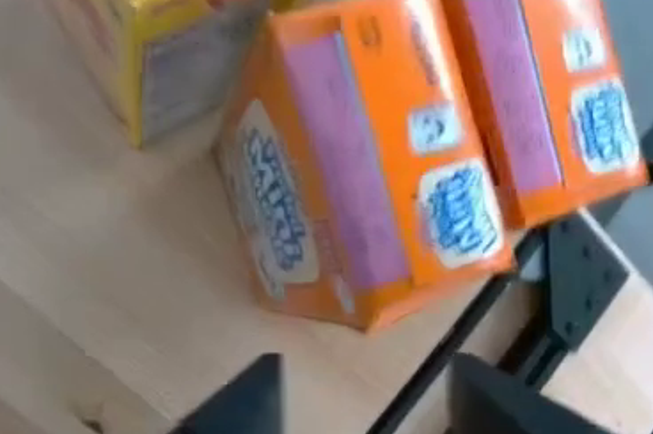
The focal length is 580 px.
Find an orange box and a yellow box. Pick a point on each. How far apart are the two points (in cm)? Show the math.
Orange box: pixel (350, 146), depth ~ 12.7 cm
Yellow box: pixel (160, 15), depth ~ 12.3 cm
Gap in the image plane ~ 4.9 cm
Depth gap = 12.7 - 12.3 = 0.4 cm
Straight-line distance = sqrt(gap in the image plane**2 + depth gap**2) = sqrt(4.9**2 + 0.4**2) = 4.9 cm
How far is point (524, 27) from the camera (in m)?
0.136
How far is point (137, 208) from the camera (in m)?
0.232
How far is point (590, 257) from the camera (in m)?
0.327
